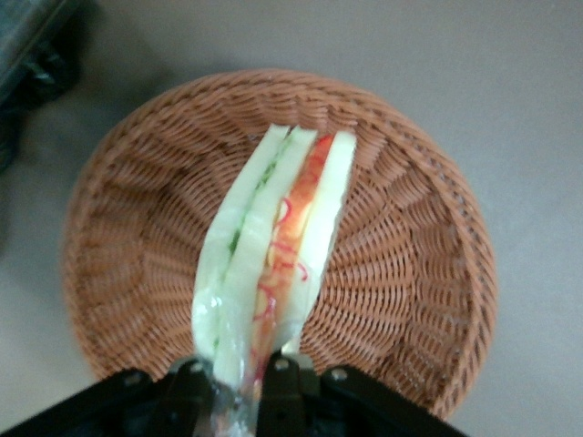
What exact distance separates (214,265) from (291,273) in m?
0.029

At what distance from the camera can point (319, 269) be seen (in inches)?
5.49

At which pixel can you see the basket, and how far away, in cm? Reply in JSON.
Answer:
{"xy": [401, 273], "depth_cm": 25.6}

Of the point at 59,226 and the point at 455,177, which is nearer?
the point at 455,177

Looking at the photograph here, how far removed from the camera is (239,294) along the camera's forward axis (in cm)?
12.6

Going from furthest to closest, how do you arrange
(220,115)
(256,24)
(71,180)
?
(71,180) > (256,24) > (220,115)

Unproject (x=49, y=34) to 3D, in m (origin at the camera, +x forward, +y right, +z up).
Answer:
(0.208, -0.145, 0.112)

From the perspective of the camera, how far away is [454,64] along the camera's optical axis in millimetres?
237

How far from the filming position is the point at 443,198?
204 mm

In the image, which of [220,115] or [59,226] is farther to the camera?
[59,226]

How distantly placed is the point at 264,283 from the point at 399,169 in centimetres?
13.1

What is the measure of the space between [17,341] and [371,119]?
37.8cm

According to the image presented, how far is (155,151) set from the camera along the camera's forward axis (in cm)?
23.6

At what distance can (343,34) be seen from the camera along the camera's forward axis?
0.795 feet

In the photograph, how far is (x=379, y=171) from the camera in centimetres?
23.7

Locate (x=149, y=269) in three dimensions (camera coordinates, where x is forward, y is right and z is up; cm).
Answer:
(28.5, -11.6, -3.8)

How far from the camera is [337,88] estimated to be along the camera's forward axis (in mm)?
200

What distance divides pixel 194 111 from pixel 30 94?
136mm
